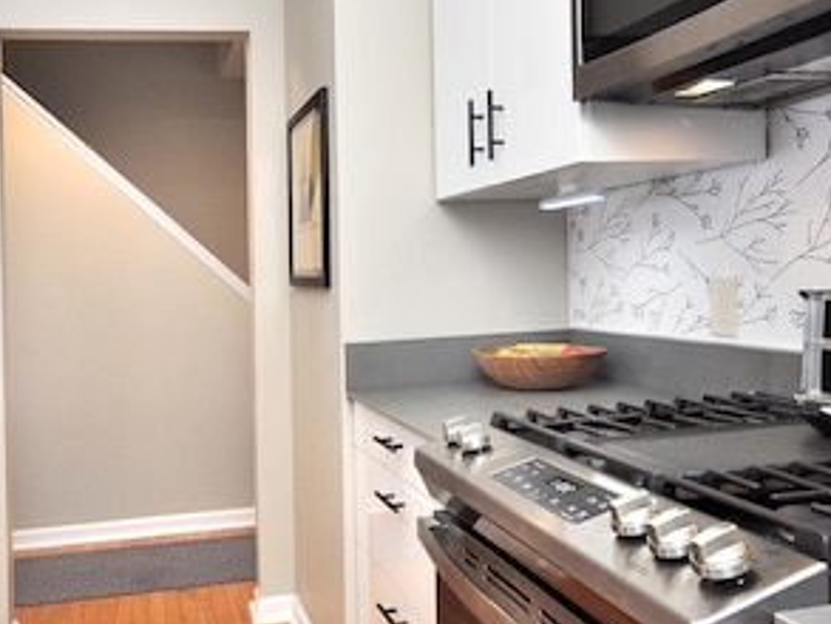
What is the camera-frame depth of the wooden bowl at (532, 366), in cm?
200.4
